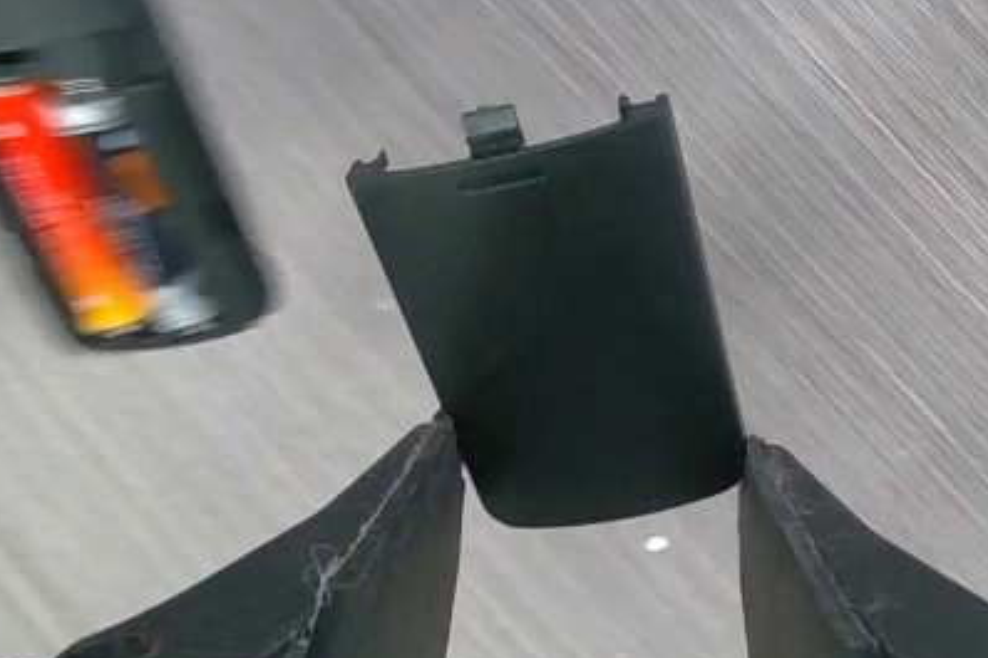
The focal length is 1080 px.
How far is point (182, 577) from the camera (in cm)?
33.6
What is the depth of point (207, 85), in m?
0.343
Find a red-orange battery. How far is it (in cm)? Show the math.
Position in the image: (40, 162)
Edge pixels: (2, 82), (132, 328)
Size in the image = sqrt((132 - 2)^2 + (328 - 82)^2) = 278 px
Real size ≈ 4.3 cm
Distance = focal length * real size / size in the image = 1080 * 4.3 / 278 = 16.7 cm
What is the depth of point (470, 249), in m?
0.132
